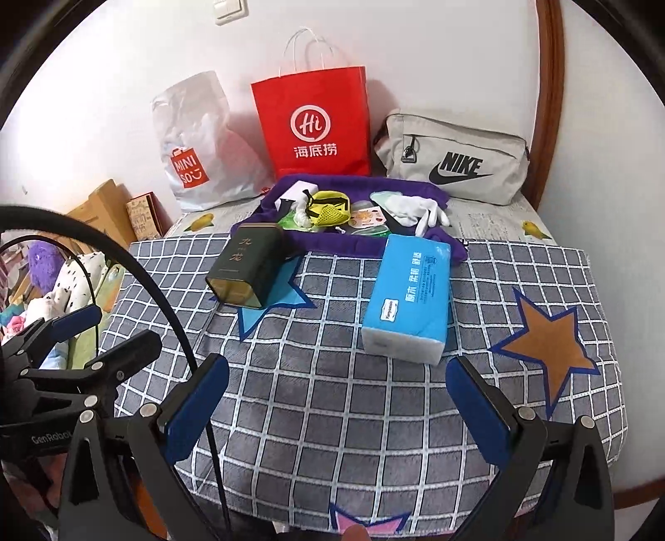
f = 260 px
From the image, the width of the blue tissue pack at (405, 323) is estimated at 8.5 centimeters.
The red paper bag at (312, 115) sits 44.6 centimeters from the camera.
